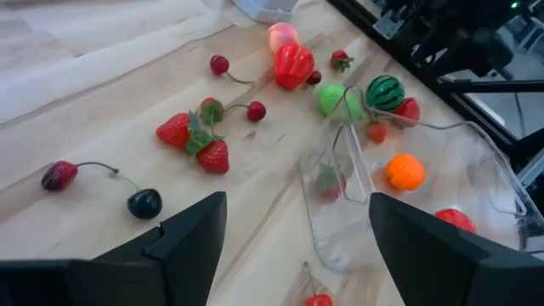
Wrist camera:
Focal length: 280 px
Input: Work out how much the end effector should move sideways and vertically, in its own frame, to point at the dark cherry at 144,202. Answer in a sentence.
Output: The alignment correction needed for the dark cherry at 144,202 in the gripper frame is 11.2 cm to the left and 5.3 cm down.
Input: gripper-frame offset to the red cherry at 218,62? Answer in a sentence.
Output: The gripper-frame move from the fingertips to the red cherry at 218,62 is 8.0 cm to the left, 4.8 cm up and 26.1 cm forward.
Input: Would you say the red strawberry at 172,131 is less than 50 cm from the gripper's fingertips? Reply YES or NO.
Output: YES
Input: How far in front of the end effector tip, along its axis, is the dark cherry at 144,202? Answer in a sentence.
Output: Projected onto the approach axis, the distance from the fingertips to the dark cherry at 144,202 comes to 9.4 cm.
